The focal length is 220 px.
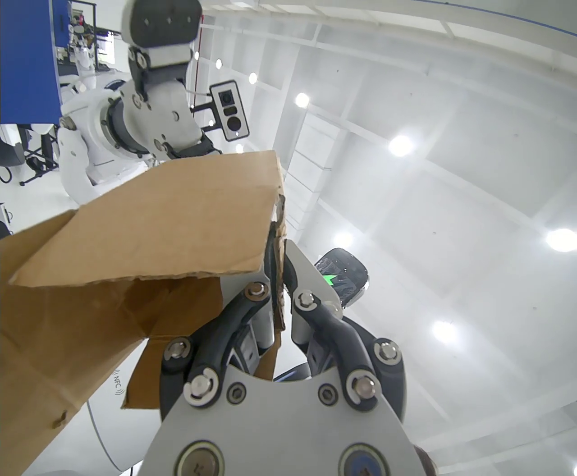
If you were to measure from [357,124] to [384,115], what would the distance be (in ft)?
1.69

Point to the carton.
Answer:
[158, 225]

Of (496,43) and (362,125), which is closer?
(496,43)

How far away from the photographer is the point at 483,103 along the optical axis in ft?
9.87

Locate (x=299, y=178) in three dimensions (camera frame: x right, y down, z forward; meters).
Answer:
(0.438, -1.540, 5.066)

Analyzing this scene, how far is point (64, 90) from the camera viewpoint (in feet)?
4.96

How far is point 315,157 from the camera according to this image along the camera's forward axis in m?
4.71

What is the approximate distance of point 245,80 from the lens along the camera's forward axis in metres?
5.38

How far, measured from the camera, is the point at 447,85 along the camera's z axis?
10.608ft

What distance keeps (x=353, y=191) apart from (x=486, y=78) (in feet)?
8.59

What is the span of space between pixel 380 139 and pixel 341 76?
152.9 cm

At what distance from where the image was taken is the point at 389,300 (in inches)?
174.62

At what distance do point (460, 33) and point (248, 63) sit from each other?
455.0 centimetres

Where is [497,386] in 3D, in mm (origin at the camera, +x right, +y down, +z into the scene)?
(3858, 2527, 3436)

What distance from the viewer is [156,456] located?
0.155 feet

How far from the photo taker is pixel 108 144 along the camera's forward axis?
22.7 centimetres

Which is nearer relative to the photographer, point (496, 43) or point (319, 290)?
point (319, 290)
